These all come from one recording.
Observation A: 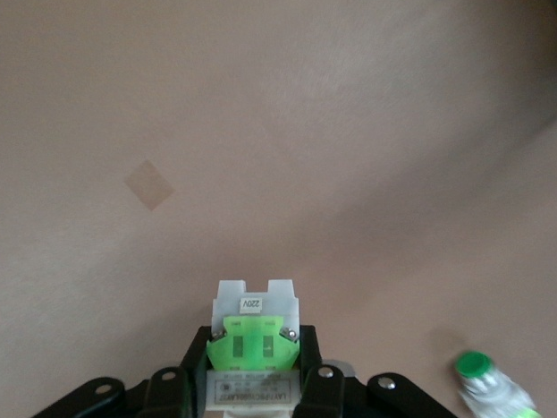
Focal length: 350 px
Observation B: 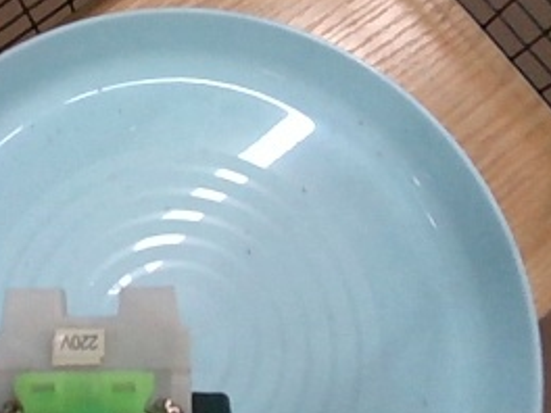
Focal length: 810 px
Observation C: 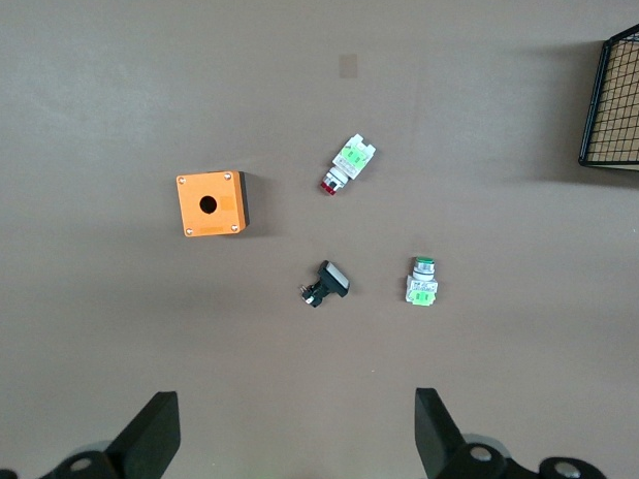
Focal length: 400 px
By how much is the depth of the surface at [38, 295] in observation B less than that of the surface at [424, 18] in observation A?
10.2 cm.

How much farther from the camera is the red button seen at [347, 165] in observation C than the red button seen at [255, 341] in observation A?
38.3 cm.

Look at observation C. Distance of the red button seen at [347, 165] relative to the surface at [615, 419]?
57.2 cm.

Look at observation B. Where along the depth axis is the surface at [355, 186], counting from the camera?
23.7 cm.

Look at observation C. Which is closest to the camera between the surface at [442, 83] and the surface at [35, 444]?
The surface at [442, 83].

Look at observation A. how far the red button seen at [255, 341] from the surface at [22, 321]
21.4 cm.

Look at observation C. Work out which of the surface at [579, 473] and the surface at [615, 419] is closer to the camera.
The surface at [579, 473].

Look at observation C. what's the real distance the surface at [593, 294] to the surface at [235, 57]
59.9 cm.

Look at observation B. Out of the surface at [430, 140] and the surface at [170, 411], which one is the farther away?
The surface at [430, 140].

